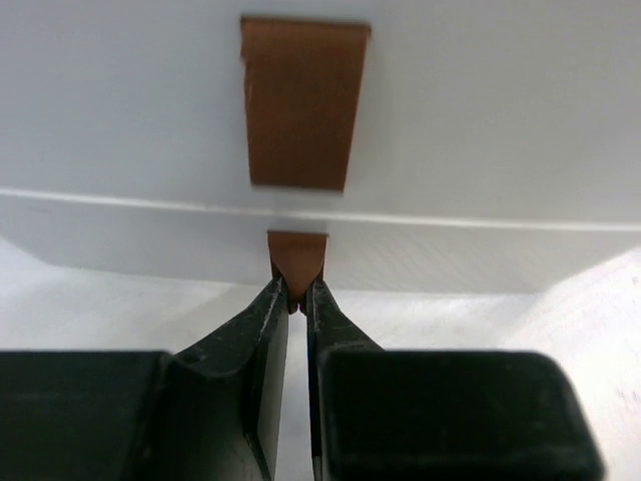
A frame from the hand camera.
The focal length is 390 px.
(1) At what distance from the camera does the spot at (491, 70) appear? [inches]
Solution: 2.7 inches
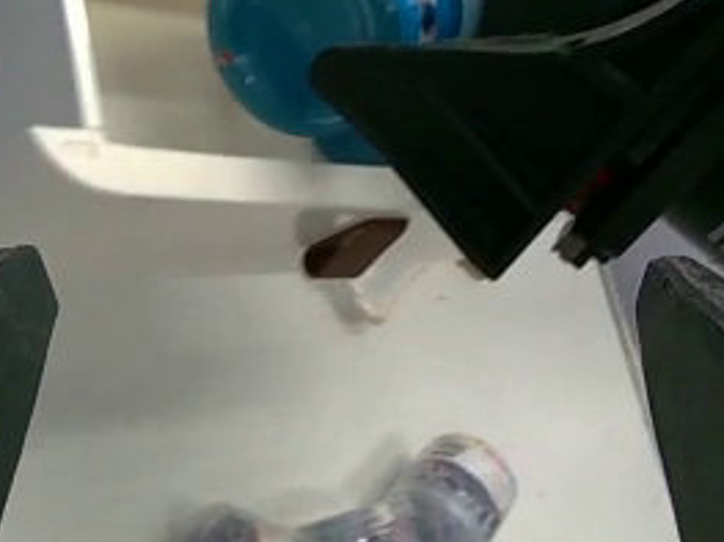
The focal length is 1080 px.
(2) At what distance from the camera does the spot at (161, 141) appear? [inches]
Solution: 14.6 inches
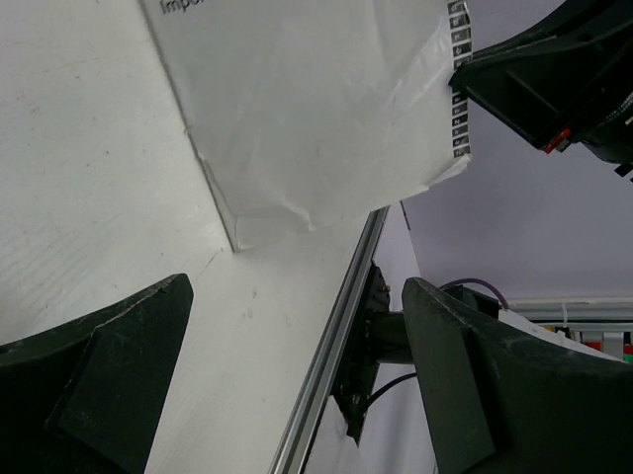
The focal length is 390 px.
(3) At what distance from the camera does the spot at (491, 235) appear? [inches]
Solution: 26.5 inches
